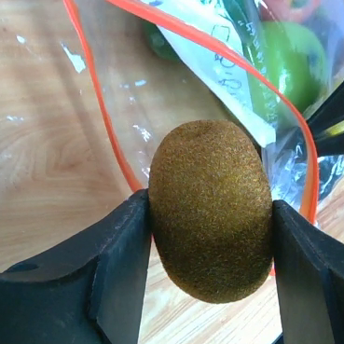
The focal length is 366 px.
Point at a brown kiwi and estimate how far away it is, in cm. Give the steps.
Position in the image: (211, 207)
Edge pixels: (210, 120), (210, 302)
Apparent span = 302 − 120 = 182 px
Real span ≈ 6.6 cm
Depth = focal length × real span / apparent span = 366 × 6.6 / 182 = 13.3 cm
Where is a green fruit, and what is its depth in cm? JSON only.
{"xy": [288, 63], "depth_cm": 23.1}
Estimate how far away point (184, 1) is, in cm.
18.0
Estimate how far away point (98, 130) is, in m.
0.200
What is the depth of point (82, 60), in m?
0.199
